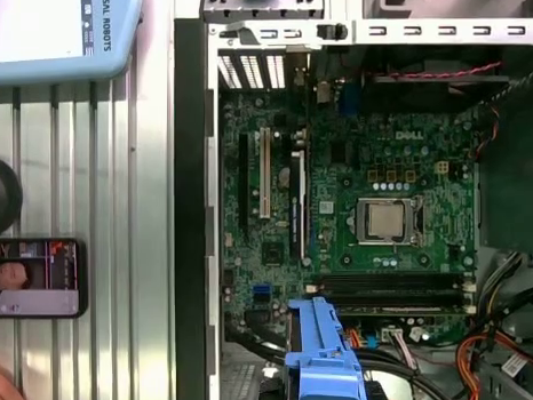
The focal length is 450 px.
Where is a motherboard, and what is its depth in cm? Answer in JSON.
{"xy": [349, 208], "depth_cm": 43.7}
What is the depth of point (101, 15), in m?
0.415
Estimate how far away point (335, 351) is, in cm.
15.5
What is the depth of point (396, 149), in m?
0.437
